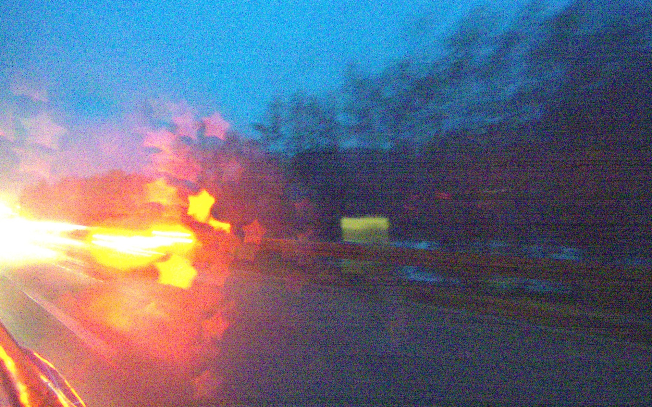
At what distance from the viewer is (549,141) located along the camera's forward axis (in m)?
22.6

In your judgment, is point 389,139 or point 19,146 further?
point 389,139

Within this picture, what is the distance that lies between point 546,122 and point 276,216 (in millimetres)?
28294

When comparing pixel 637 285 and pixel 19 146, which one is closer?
pixel 19 146

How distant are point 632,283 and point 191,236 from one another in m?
6.85

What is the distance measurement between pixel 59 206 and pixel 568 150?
94968 mm

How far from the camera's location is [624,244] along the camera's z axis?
15.3 meters

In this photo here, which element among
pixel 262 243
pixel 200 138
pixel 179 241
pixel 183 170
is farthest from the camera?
pixel 183 170

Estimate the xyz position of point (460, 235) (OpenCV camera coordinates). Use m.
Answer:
(9.85, 2.31, 25.34)

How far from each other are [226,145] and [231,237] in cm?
4045

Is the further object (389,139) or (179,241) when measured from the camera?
(389,139)

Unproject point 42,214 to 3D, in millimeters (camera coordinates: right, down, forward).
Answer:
(-51970, 1997, 61862)

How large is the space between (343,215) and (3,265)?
26925 mm

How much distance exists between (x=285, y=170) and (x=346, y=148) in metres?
8.26

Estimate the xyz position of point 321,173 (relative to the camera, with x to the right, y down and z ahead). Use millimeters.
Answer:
(-615, -3545, 41147)

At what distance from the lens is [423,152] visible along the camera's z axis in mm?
22455

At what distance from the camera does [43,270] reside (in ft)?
27.9

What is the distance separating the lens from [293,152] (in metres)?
43.1

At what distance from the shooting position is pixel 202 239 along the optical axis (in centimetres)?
695

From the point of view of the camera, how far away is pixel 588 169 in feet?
54.6

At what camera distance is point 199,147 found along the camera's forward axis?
1982 inches

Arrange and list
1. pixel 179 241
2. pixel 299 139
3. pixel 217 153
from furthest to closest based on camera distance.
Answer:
pixel 217 153
pixel 299 139
pixel 179 241

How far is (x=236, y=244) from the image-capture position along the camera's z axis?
9.18m
